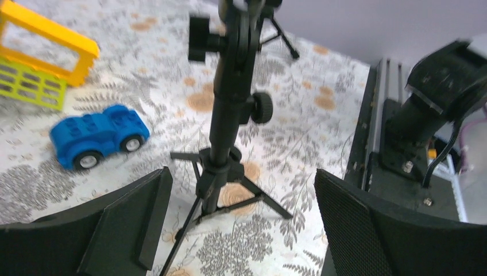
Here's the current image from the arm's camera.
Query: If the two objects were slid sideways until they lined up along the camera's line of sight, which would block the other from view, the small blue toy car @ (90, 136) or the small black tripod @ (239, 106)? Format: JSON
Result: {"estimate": "the small black tripod"}
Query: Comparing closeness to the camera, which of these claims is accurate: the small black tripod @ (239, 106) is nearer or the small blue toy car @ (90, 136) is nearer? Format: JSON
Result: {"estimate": "the small black tripod is nearer"}
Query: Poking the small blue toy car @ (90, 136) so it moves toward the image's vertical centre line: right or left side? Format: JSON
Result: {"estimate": "left"}
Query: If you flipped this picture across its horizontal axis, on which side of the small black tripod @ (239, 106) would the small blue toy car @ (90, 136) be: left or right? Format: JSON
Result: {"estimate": "left"}
